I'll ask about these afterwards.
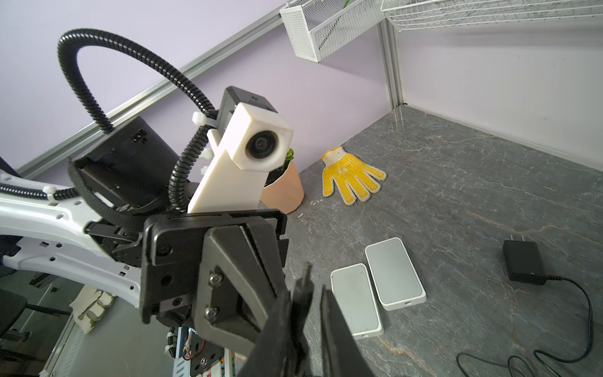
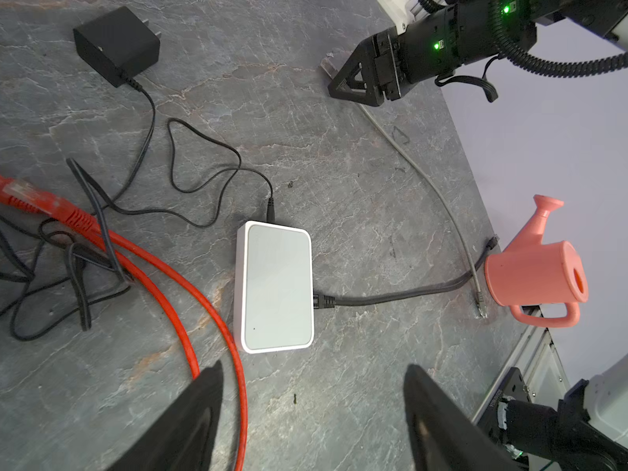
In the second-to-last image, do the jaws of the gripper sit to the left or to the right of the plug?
Left
